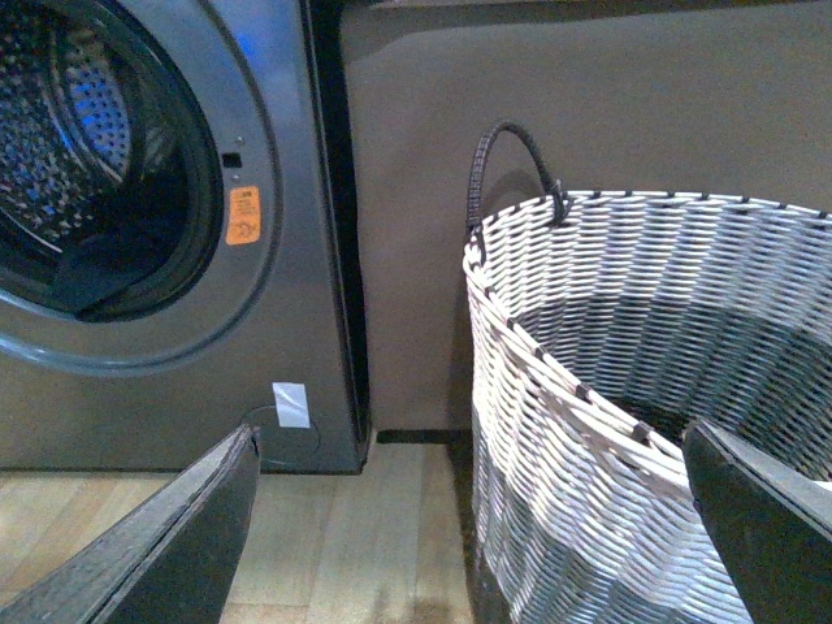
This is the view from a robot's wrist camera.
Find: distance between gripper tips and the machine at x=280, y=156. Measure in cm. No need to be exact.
~43 centimetres
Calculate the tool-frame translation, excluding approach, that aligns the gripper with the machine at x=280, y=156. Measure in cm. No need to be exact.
left by 13 centimetres; down by 4 centimetres
